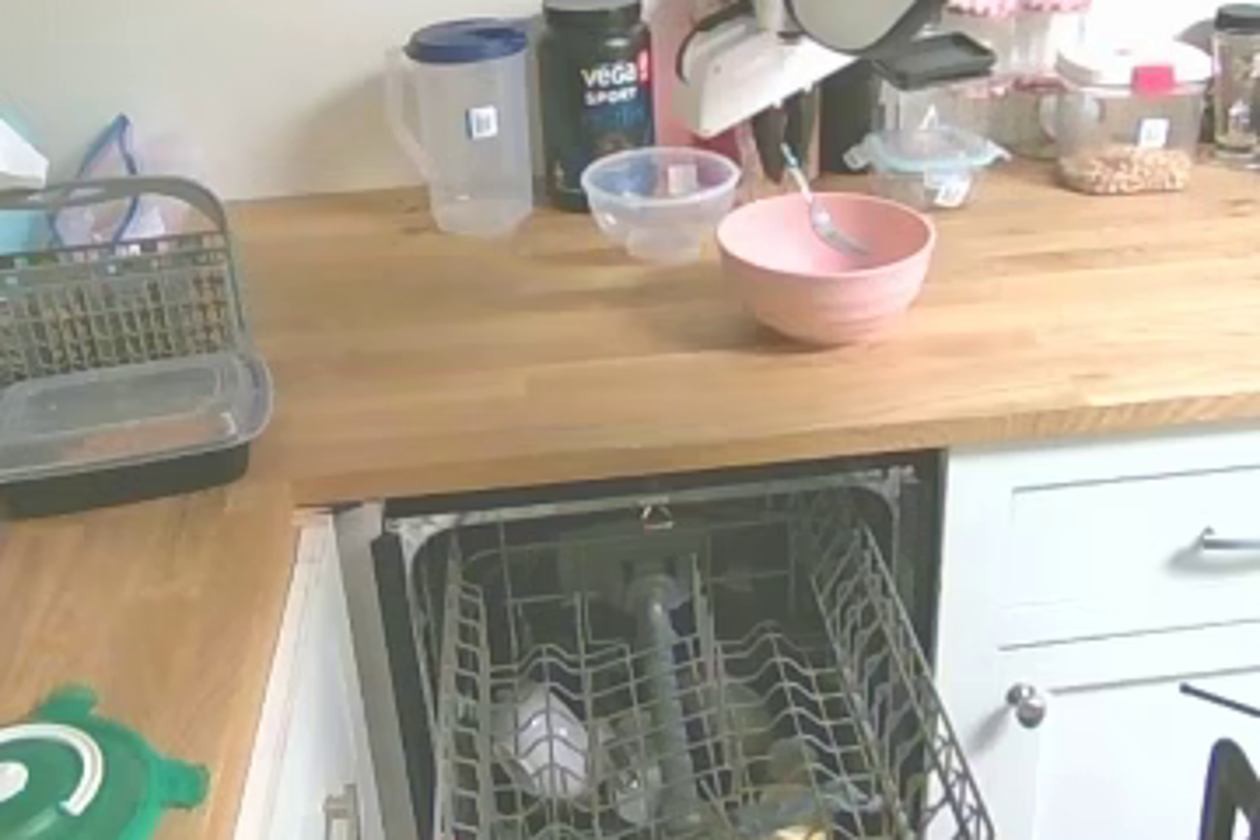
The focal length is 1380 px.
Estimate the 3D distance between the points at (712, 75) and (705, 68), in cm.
0.8
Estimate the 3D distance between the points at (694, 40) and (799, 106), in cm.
14.1
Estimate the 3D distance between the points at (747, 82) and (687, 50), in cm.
6.2
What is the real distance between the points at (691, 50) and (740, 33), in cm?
4.3
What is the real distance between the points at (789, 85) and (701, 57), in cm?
9.6
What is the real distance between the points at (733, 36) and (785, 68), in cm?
6.2
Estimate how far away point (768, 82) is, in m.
1.044
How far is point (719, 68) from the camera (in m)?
1.000
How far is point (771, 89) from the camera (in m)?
1.051
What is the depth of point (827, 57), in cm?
107.0
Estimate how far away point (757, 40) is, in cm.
100.9
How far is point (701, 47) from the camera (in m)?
0.998
